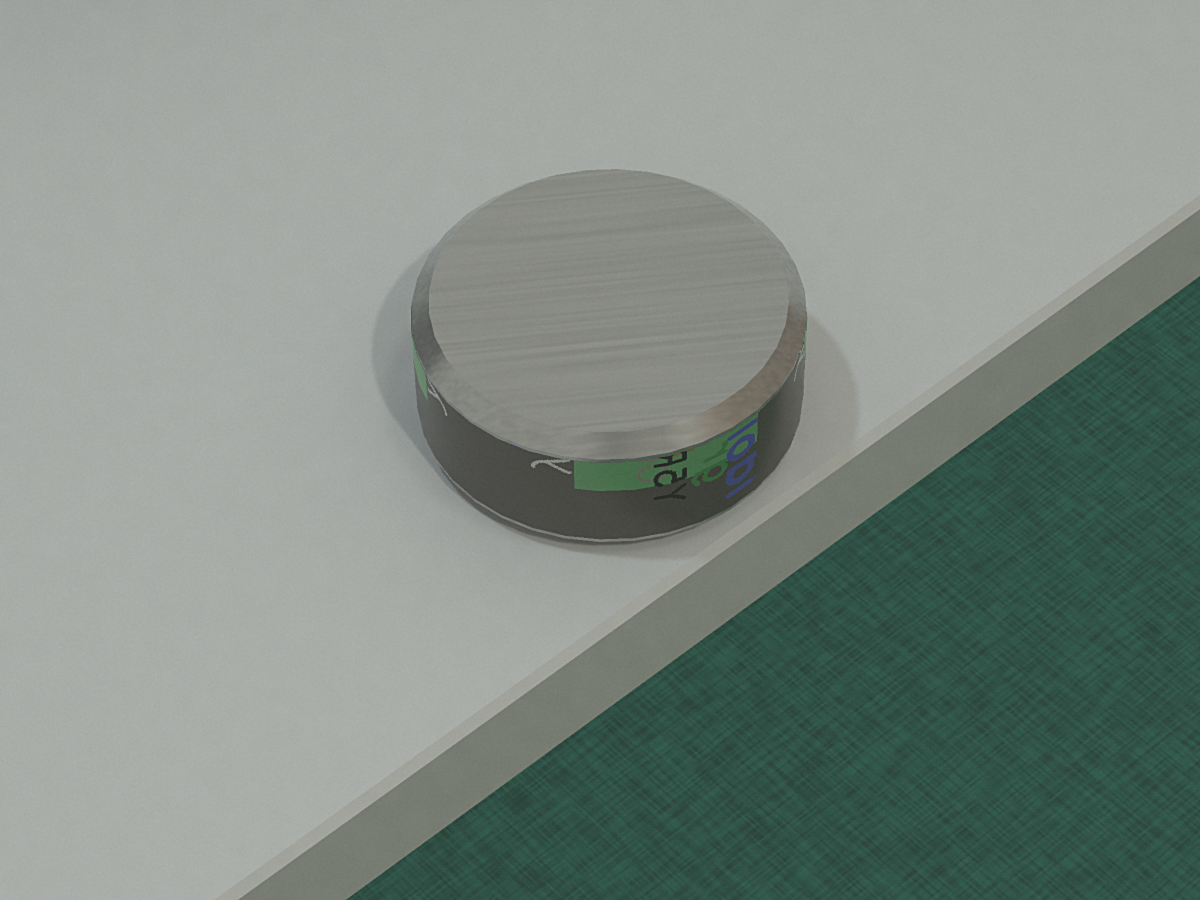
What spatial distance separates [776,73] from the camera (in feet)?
2.679

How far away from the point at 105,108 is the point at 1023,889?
2.657 feet

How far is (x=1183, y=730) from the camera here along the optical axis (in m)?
1.562

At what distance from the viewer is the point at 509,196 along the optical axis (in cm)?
74.1

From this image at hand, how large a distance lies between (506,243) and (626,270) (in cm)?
2.7

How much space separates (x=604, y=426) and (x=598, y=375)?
1.4cm

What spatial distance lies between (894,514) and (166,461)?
3.087 feet

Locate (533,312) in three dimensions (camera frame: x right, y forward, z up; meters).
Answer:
(-0.014, 0.718, 0.029)

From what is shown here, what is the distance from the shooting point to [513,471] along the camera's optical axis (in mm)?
707

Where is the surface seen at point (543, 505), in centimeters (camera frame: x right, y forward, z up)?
(-1.2, 71.2, -1.2)

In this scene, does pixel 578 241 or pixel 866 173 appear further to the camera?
pixel 866 173

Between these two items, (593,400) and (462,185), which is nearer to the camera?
(593,400)

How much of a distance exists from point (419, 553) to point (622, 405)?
0.057m

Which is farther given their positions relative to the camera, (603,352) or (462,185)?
(462,185)

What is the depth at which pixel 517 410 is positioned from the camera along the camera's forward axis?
2.298 ft

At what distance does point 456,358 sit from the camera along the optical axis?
27.95 inches

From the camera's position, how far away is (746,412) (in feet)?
2.309

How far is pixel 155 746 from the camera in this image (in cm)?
68.9

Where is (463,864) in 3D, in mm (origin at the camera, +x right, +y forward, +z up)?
(-61, 1519, -186)

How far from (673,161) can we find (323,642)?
16.1cm

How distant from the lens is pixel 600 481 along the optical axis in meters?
0.702
